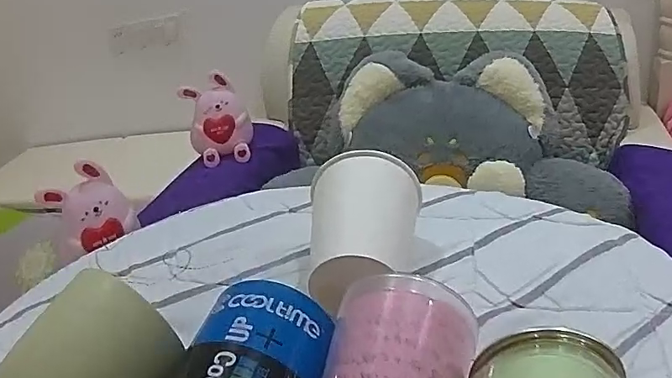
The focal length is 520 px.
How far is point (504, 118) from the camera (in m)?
0.794
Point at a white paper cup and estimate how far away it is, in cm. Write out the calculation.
Pixel: (367, 196)
Endpoints: (311, 231), (413, 233)
Span in pixels = √((413 - 311)² + (233 - 231)²) = 102 px
True span ≈ 5.7 cm
Depth = focal length × true span / span in pixels = 520 × 5.7 / 102 = 29.1 cm
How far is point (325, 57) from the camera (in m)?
0.945
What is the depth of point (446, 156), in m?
0.806
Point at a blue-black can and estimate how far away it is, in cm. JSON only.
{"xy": [259, 351], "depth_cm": 19.6}
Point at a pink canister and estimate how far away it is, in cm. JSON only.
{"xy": [404, 343], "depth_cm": 19.7}
